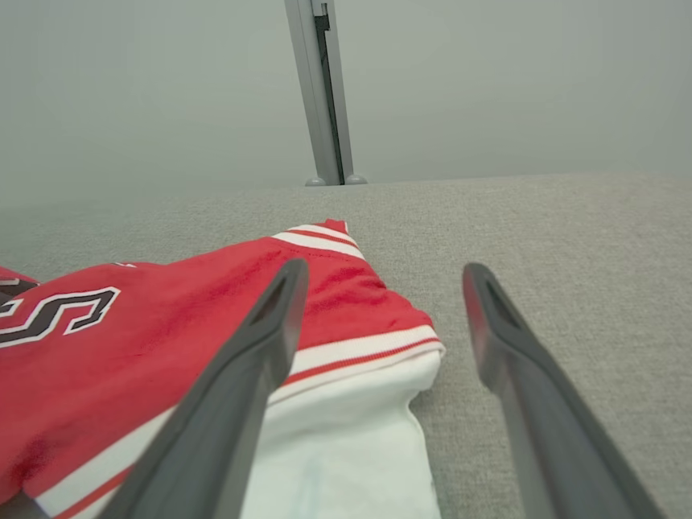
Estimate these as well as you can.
- What's the distance from my viewpoint to the surface at column 403, row 152 in inches? A rough figure will do.
- It's 25 in away.
- Report the depth value at the surface at column 591, row 277. Answer in inches. A rough figure will do.
- 9 in or so.
- How far does the surface at column 647, row 431 lie from the point of view of this shot in inches? A rough figure will do.
- I'd estimate 6 in.
- How far away from the viewer does the surface at column 170, row 49 sit in inches? A rough figure will do.
- Looks like 23 in.
